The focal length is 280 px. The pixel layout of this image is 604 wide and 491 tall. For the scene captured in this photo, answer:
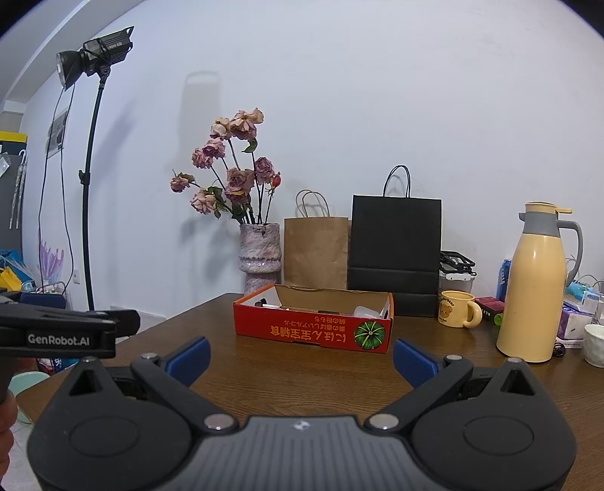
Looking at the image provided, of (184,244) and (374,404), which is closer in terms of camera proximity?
(374,404)

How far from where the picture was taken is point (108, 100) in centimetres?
105.2

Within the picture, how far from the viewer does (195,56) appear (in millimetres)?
897

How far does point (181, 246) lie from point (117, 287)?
502mm

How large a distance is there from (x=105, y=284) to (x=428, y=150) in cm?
157.4

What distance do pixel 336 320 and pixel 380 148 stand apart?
58.2 cm

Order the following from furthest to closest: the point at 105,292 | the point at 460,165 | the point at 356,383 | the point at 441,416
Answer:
the point at 105,292 > the point at 460,165 > the point at 356,383 > the point at 441,416

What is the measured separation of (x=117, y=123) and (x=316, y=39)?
103.8 cm

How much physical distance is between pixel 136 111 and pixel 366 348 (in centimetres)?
139.6

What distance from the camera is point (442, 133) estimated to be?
73.4 cm

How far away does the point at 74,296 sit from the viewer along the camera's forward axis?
132.9 centimetres

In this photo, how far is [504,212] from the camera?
2.363 feet

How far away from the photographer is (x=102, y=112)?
1.074m

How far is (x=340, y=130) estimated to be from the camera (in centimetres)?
81.9

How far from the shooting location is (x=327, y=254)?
82.5cm

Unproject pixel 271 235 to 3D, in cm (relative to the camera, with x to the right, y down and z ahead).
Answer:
(-9.4, -11.1, 83.0)

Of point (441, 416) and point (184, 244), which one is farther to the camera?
point (184, 244)

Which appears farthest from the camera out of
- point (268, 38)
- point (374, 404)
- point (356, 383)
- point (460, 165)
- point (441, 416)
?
point (268, 38)

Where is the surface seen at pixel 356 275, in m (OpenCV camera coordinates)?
(0.148, 0.006, 0.768)

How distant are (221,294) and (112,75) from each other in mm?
1459

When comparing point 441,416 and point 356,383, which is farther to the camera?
point 356,383

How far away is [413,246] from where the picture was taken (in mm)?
716

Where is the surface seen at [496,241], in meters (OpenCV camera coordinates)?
(0.620, -0.101, 0.745)
